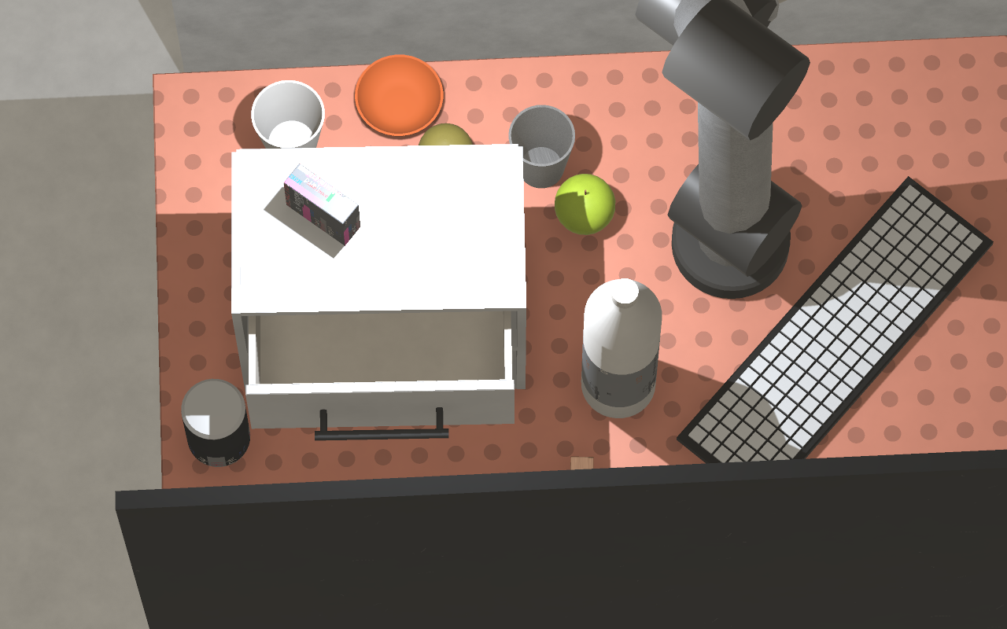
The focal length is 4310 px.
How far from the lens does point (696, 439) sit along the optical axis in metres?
5.040

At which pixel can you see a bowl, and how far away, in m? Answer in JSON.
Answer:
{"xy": [399, 95], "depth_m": 5.205}

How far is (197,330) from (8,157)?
1073 mm

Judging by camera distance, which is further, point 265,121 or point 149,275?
point 149,275

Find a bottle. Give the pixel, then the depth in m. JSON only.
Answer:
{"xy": [621, 347], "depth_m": 4.845}

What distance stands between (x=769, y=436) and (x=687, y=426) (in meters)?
0.097

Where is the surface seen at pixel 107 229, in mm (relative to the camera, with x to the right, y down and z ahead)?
(-557, -120, 6058)

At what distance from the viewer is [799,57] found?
4535mm

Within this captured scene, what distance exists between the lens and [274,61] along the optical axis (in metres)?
6.074

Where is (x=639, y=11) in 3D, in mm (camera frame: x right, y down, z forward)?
(151, -336, 4768)

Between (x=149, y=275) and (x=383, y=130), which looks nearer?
(x=383, y=130)

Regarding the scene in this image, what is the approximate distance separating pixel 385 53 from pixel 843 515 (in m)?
1.670

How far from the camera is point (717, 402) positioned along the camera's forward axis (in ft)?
16.587

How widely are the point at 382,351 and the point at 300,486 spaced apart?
20.01 inches

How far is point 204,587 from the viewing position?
15.509 ft

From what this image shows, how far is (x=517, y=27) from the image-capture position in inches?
236.41

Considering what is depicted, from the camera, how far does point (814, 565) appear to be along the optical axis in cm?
476.2

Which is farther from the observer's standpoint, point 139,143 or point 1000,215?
point 139,143

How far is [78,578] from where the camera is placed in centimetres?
588.1
